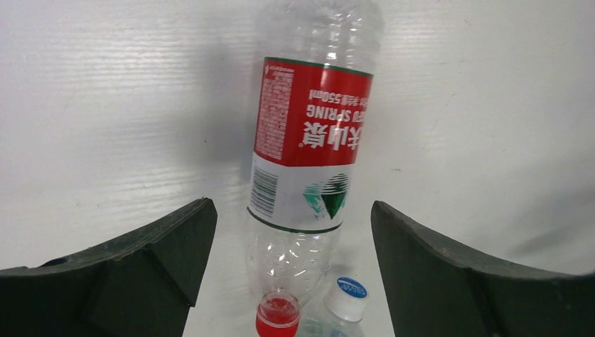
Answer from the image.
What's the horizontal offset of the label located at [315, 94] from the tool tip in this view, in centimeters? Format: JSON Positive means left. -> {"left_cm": -1.1}
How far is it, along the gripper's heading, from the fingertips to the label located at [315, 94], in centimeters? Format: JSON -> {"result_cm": 4.6}
